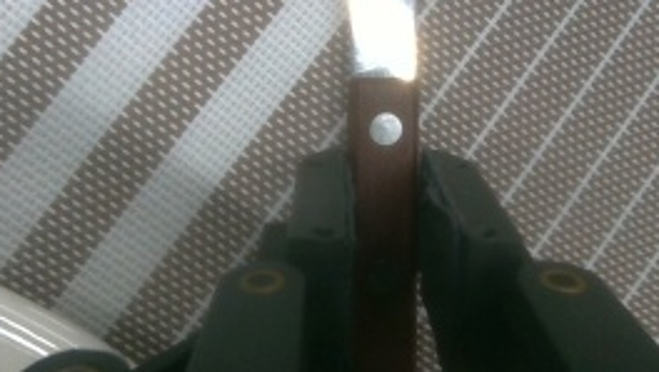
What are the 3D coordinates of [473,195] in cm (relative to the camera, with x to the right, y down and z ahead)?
(2.1, 0.1, 8.1)

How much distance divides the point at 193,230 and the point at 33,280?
32mm

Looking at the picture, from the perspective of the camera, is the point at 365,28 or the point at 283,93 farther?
the point at 283,93

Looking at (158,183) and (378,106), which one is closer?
(378,106)

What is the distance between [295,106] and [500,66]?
4.6 centimetres

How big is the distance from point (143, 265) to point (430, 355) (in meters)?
0.06

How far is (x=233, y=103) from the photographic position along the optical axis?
108mm

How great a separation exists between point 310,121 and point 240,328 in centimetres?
5.8

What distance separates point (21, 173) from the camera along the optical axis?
0.338 ft

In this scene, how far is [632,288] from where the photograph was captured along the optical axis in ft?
0.42

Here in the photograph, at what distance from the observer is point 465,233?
7.3cm

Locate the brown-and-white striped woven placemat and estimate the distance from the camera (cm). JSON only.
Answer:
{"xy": [655, 21], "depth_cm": 12.2}

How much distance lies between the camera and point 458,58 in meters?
0.12

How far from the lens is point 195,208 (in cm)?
10.9

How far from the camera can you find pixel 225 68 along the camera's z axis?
10.7 centimetres

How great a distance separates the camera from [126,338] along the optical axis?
0.362 feet

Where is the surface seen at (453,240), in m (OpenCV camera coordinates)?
(0.017, 0.007, 0.075)

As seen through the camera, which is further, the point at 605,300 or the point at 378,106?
the point at 378,106

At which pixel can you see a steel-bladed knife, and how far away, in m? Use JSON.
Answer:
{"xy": [383, 46], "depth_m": 0.087}
